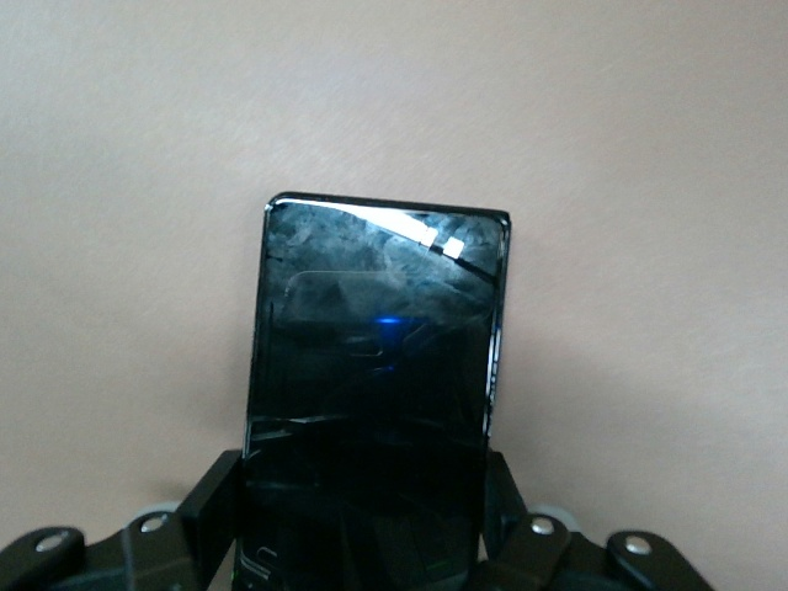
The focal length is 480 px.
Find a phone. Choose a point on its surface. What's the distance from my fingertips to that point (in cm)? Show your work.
Where the fingertips would meet: pixel (365, 470), depth ~ 16.4 cm
Phone: pixel (382, 292), depth ~ 14.0 cm
Forward = object depth - fingertip depth = 14.0 - 16.4 = -2.4 cm
Right of the fingertips ~ 0.6 cm
Down from the fingertips ~ -6.1 cm
Total distance = sqrt(forward**2 + right**2 + down**2) = sqrt((-2.4)**2 + 0.6**2 + (-6.1)**2) = 6.6 cm
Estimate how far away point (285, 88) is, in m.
0.148
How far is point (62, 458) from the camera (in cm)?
15.3
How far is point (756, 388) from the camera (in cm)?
14.8
